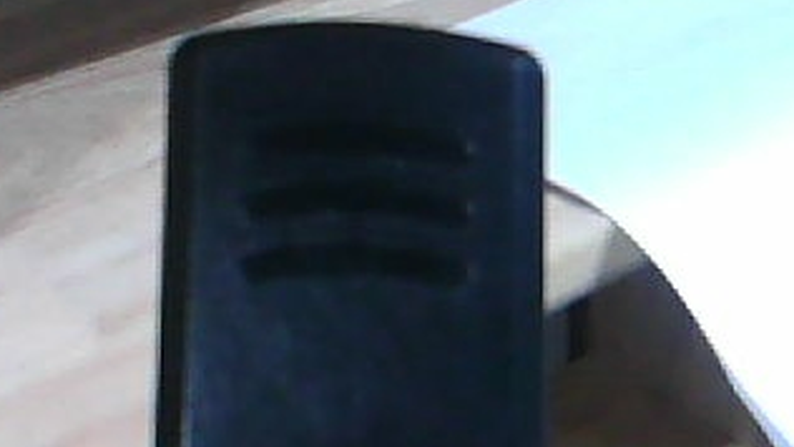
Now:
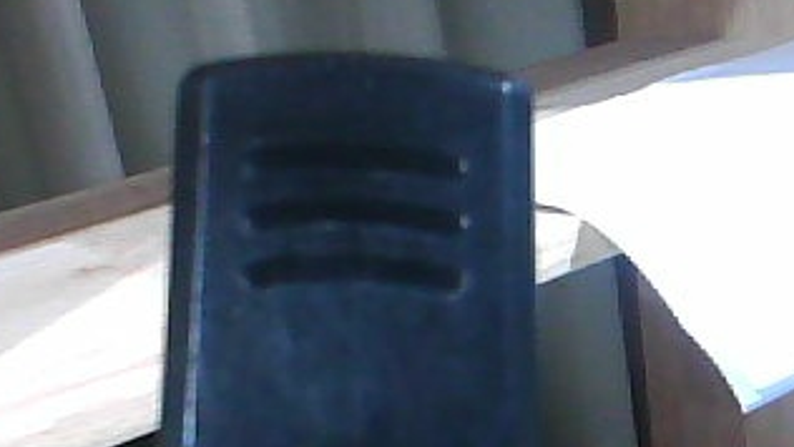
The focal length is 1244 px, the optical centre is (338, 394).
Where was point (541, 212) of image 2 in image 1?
[553, 196]
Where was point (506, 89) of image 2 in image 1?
moved
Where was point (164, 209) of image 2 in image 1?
[45, 91]
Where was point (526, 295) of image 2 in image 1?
moved
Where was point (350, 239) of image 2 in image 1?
moved
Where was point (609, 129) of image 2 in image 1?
[626, 25]
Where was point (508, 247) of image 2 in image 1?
moved
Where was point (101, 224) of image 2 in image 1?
out of view
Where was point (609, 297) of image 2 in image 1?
hidden
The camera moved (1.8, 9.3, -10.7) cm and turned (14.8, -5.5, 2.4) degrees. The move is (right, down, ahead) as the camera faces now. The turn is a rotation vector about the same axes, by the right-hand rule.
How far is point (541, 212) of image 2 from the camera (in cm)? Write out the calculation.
Match in image 1: (553, 196)
Lens distortion: small
Without the rotation = (553, 196) rotated by (-14.8, 5.5, -2.4) degrees = (675, 507)
Shift in y = 507 − 212 = 295 px
Pixels from centre = 507 − 394 = 113 px
Depth = (focal length × move down − pixels from centre × move ahead) ÷ shift = (1244 × 9.3 − 113 × (-10.7)) ÷ 295 = (11569.2 − (-1209.1)) ÷ 295 = 12778.3 ÷ 295 = 43.3 cm
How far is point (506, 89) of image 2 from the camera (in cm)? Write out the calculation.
Match in image 1: it moved, so can't triangulate
Depth by eye ≈ 10.1 cm
